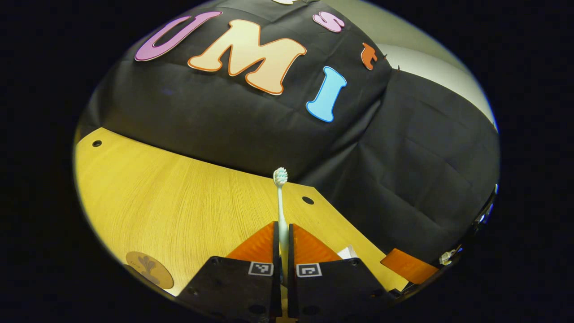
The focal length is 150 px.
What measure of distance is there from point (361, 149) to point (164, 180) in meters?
0.867

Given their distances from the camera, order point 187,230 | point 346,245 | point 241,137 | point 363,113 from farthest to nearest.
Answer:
point 363,113
point 241,137
point 346,245
point 187,230

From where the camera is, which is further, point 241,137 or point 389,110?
point 389,110

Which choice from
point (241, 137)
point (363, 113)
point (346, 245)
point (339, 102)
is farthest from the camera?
point (363, 113)

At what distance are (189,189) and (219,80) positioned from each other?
1.246 ft

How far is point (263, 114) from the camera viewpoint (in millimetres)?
472

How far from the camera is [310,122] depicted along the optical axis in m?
0.561

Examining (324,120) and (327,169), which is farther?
(327,169)

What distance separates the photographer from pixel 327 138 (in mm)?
638

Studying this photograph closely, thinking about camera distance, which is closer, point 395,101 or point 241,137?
point 241,137

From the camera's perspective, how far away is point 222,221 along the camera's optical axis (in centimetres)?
26.5

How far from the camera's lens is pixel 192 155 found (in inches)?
17.17

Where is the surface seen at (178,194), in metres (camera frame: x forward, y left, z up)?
(0.256, 0.251, -0.077)

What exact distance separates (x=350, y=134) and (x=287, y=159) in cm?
36.9

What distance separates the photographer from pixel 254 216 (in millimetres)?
337

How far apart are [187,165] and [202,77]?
1.074ft

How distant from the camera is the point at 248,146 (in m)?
0.512

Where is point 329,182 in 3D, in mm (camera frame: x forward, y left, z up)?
(763, -234, -107)

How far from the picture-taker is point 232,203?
34.4cm

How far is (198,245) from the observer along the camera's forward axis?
173mm

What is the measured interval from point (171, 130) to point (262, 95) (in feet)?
1.121

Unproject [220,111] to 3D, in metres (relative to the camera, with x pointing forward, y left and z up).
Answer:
(0.405, 0.216, 0.199)

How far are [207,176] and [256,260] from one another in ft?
1.299
